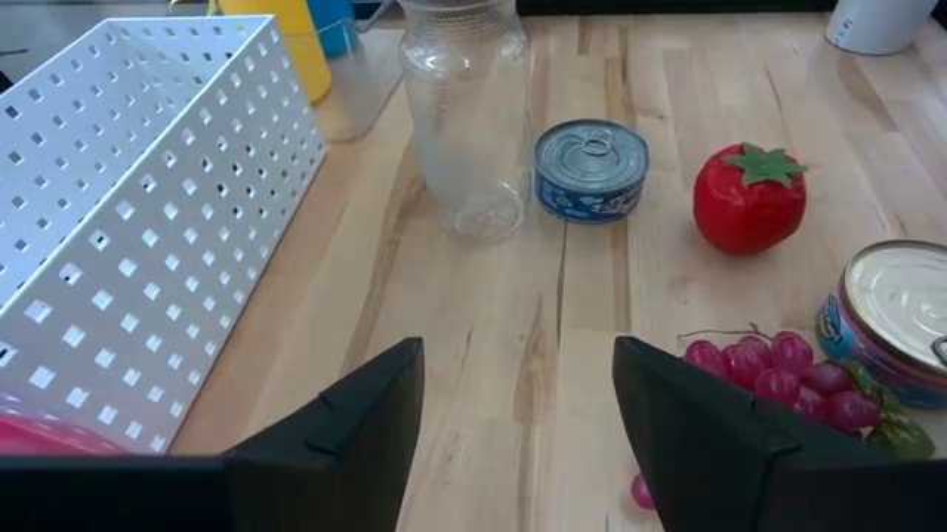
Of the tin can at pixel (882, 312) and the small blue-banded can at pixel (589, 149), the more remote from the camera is the small blue-banded can.
